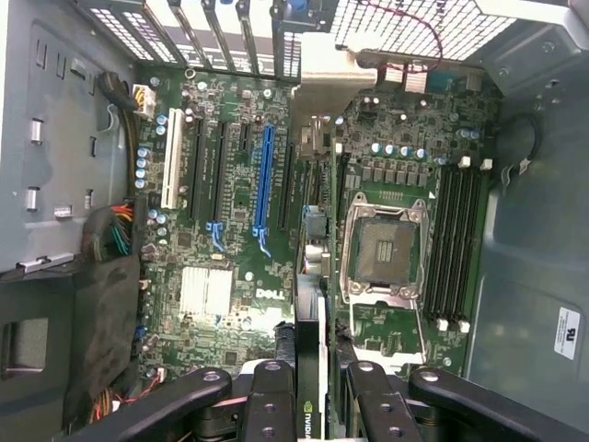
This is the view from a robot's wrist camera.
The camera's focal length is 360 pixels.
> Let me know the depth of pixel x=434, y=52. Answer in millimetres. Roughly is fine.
281
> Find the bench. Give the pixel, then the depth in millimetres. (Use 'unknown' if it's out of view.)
unknown
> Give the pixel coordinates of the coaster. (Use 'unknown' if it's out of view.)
unknown
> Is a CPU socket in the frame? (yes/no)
yes
